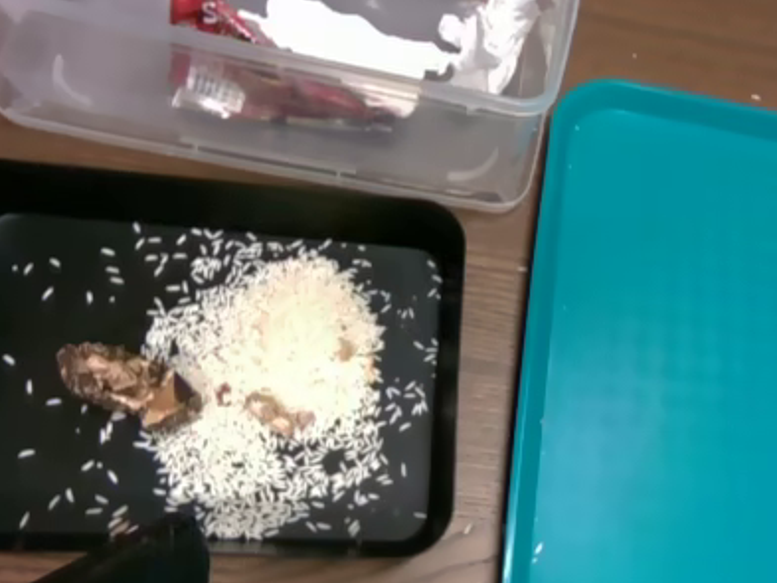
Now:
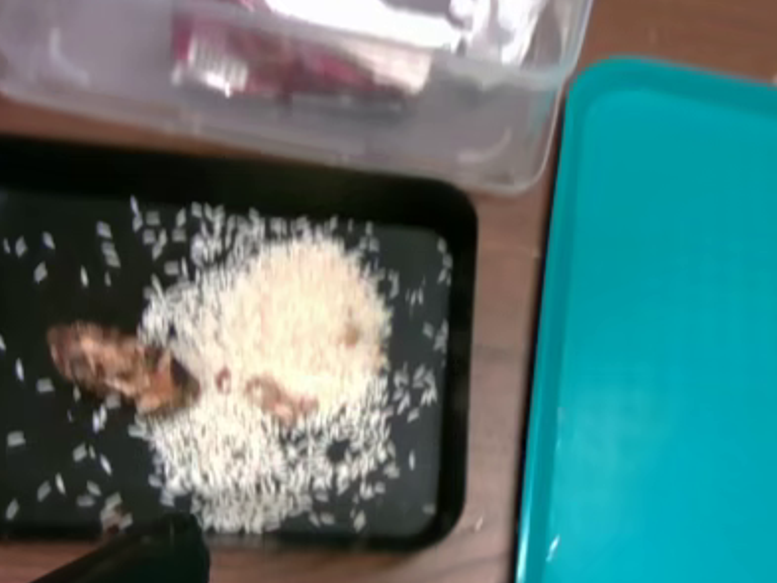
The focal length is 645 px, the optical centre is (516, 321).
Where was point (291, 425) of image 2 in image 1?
[289, 437]
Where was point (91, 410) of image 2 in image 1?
[98, 424]
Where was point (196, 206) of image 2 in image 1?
[196, 226]
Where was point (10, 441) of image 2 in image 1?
[21, 454]
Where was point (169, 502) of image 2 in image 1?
[172, 510]
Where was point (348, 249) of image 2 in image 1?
[342, 266]
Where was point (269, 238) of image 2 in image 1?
[266, 255]
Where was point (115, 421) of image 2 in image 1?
[121, 434]
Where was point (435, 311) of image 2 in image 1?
[425, 325]
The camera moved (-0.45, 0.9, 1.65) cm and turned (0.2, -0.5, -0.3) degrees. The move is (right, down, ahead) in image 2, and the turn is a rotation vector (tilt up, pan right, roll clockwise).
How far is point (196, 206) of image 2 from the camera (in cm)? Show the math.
Same point in image 1: (196, 226)
Lens distortion: small
With the camera's turn undone = (196, 226) rotated by (-0.2, 0.5, 0.3) degrees = (204, 227)
Shift in y = 227 - 206 = 21 px
Pixels from centre = 227 - 321 = -94 px
Depth = (focal length · move down - pixels from centre · move ahead) / shift = (645 · 0.9 - (-94) · 1.65) / 21 = (580.5 - (-155.1)) / 21 = 735.6 / 21 = 35.0 cm
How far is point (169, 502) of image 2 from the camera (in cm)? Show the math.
Same point in image 1: (172, 510)
Lens distortion: small
With the camera's turn undone = (172, 510) rotated by (-0.2, 0.5, 0.3) degrees = (178, 510)
Shift in x = 178 - 169 = 9 px, too small to triangulate
Depth ≈ 29.2 cm
